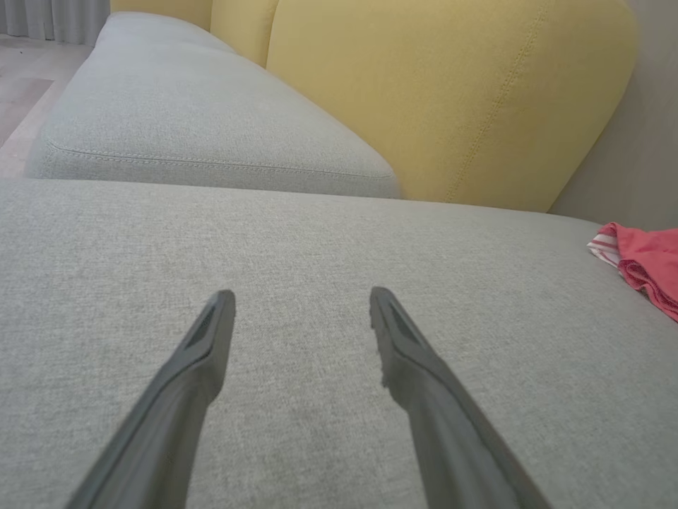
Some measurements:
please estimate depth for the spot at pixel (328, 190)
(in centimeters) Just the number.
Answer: 53.7
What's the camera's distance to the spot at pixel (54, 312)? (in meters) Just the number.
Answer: 0.134
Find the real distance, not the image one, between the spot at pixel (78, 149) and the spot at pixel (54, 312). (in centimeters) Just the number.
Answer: 33.8
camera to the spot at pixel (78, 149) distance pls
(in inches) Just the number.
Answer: 14.7
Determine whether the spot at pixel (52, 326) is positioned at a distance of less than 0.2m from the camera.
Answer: yes
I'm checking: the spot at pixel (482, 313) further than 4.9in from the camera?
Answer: yes
